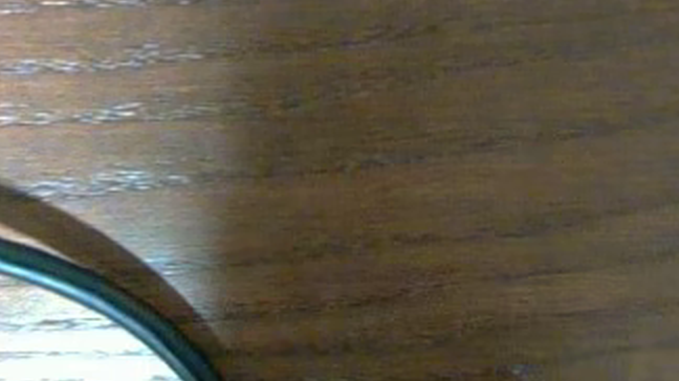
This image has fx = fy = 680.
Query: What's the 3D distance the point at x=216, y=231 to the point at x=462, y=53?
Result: 4.0 centimeters
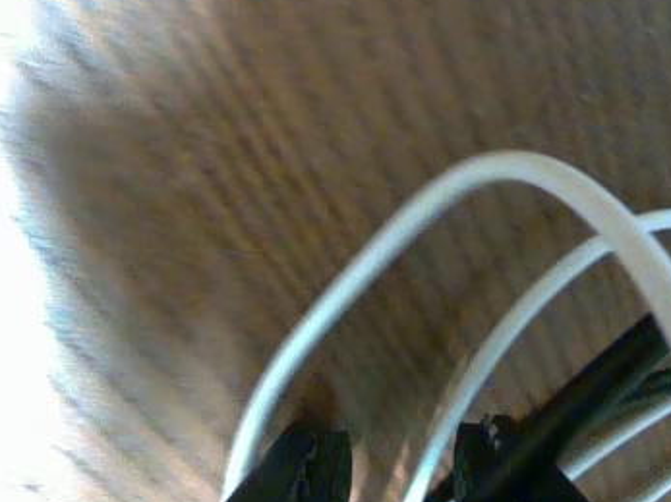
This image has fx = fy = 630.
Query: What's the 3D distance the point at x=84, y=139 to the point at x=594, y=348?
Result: 8.7 centimeters
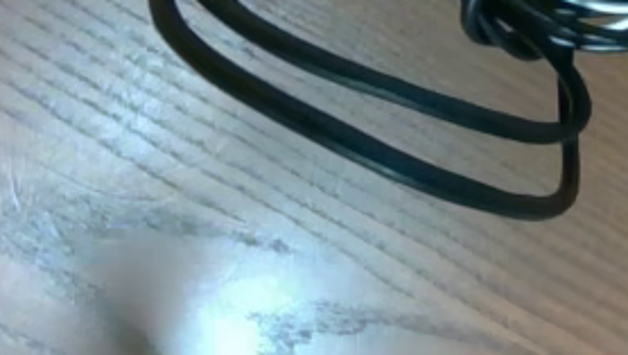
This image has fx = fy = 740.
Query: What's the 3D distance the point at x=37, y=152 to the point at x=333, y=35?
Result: 10.1 centimeters
